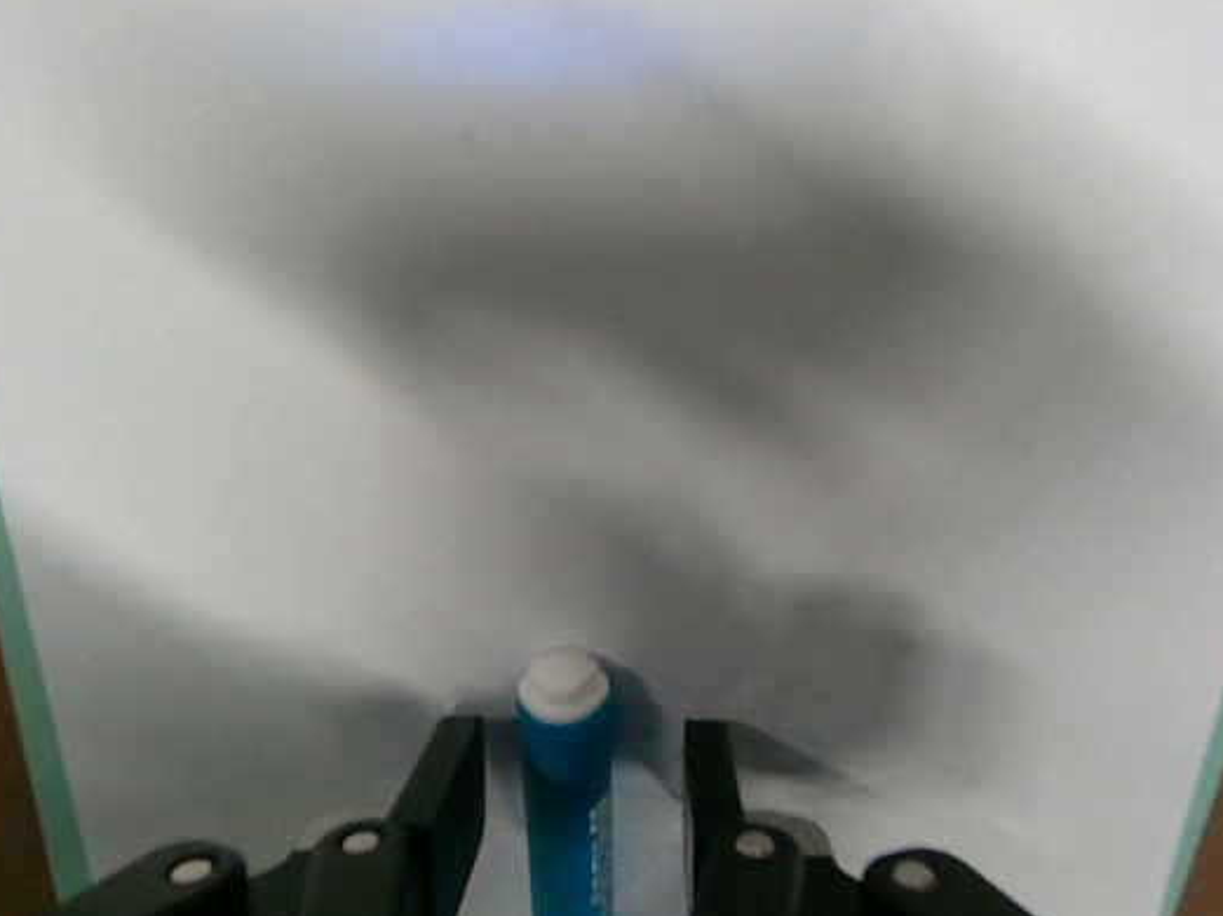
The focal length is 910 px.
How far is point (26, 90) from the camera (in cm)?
13.4
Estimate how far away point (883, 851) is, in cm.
16.8
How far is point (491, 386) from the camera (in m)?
0.144
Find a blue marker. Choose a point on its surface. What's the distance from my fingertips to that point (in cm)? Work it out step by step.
Where the fingertips would meet: pixel (589, 776), depth ≈ 16.4 cm
Blue marker: pixel (566, 712), depth ≈ 14.6 cm
Ahead = object depth − fingertip depth = 14.6 − 16.4 = -1.8 cm
Right of the fingertips ≈ -0.2 cm
Down from the fingertips ≈ -1.7 cm
Total distance = √(ahead² + right² + down²) = √((-1.8)² + (-0.2)² + (-1.7)²) = 2.5 cm
